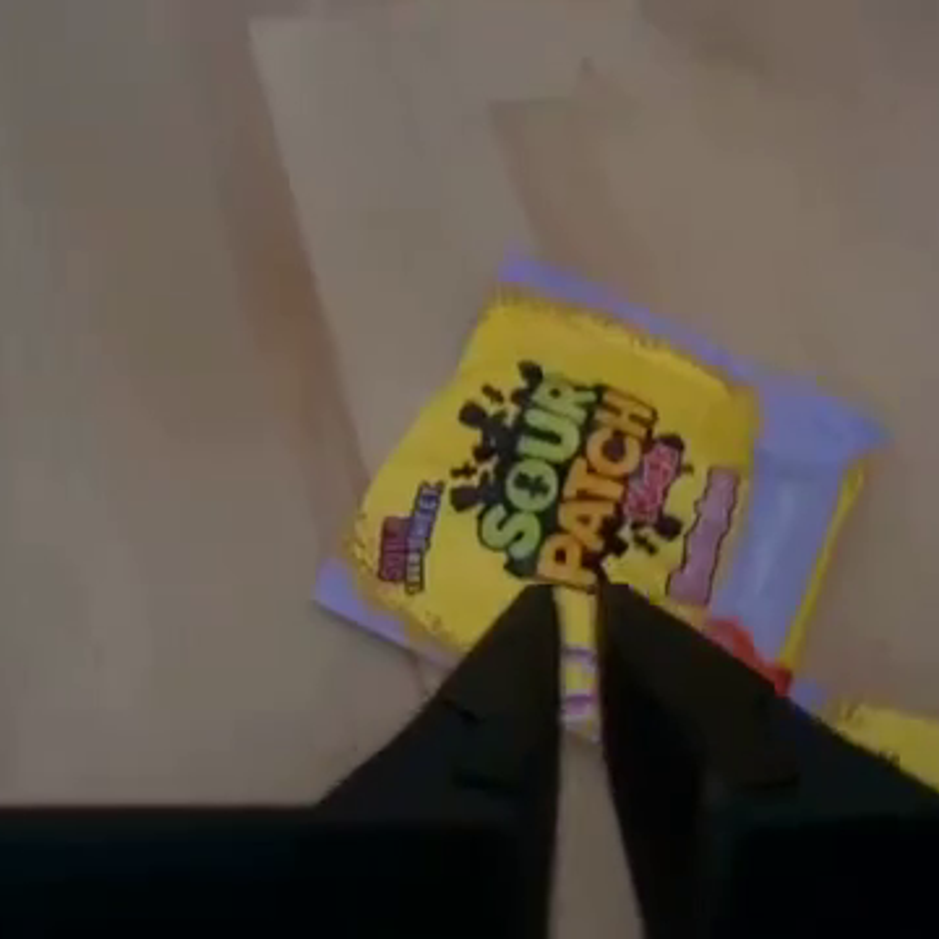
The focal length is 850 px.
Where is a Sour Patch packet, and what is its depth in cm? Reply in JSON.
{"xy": [614, 457], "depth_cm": 14.9}
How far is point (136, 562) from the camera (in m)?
0.146
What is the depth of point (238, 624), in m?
0.144
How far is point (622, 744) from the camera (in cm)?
9.0
